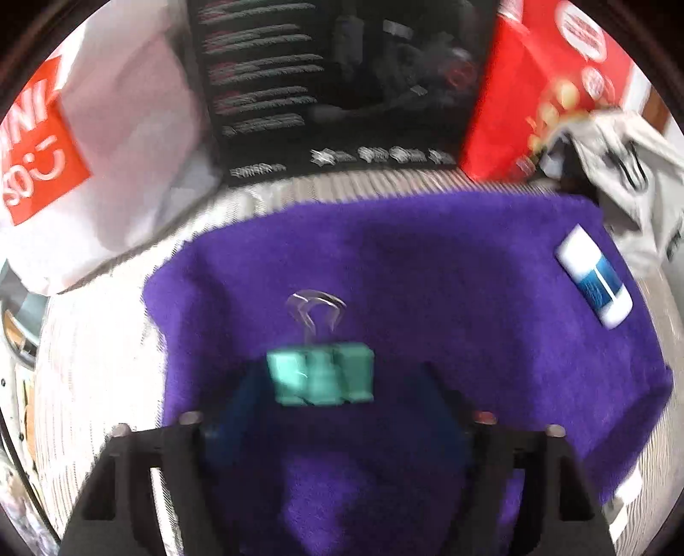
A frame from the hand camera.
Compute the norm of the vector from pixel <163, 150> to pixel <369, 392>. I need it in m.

My estimate is 0.188 meters.

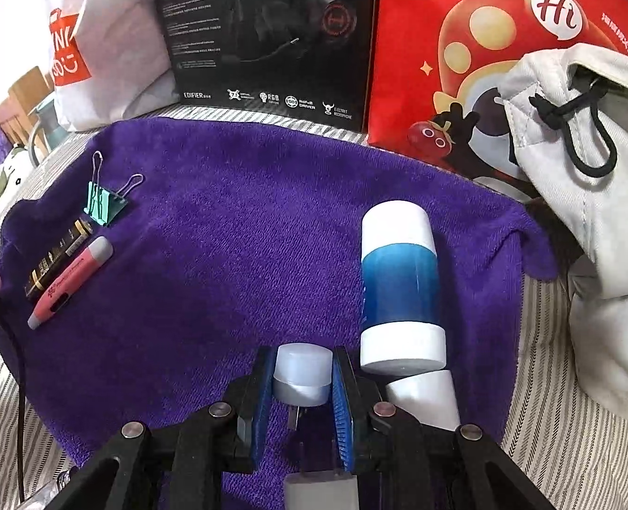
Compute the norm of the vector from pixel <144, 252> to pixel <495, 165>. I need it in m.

My estimate is 0.243 meters.

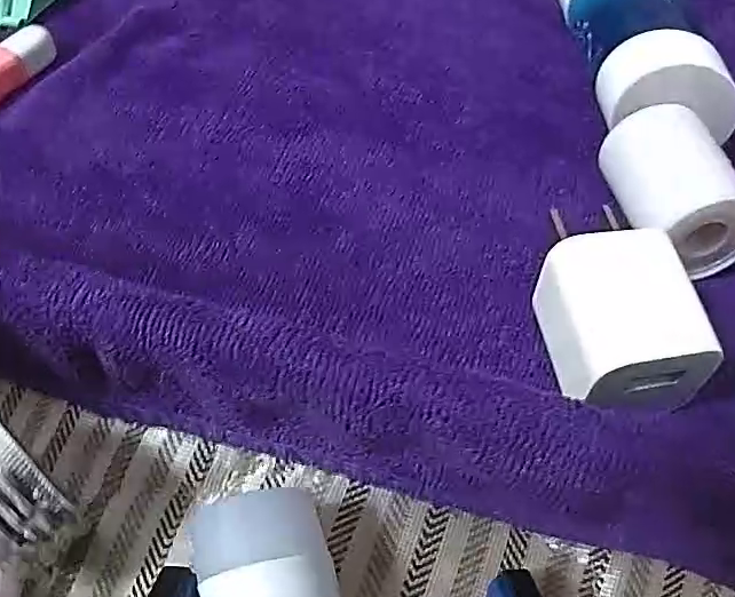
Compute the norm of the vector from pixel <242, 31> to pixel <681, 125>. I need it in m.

My estimate is 0.133 meters.

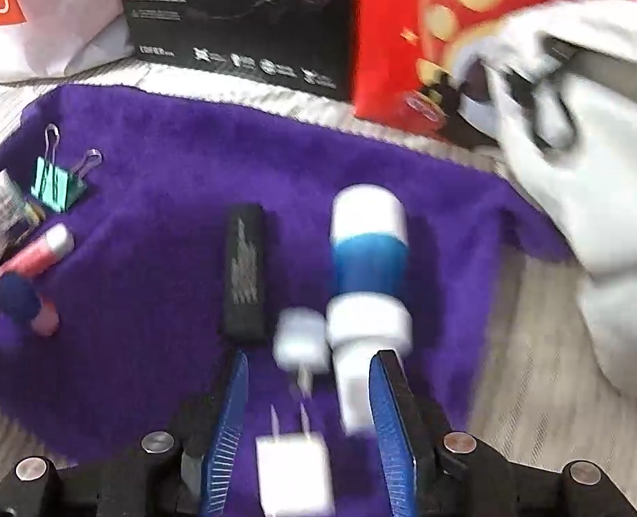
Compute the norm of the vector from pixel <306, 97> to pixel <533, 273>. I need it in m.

My estimate is 0.206 meters.

